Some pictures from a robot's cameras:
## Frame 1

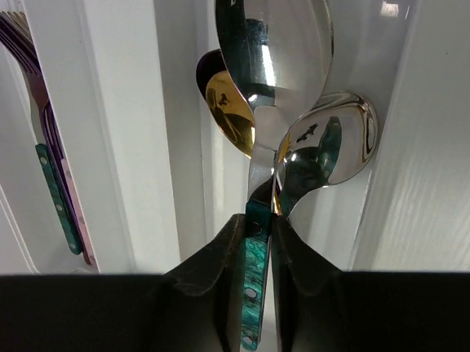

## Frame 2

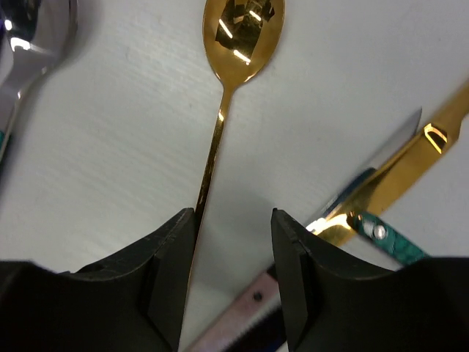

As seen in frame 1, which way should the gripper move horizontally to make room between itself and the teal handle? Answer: right
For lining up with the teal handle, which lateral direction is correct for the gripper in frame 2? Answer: right
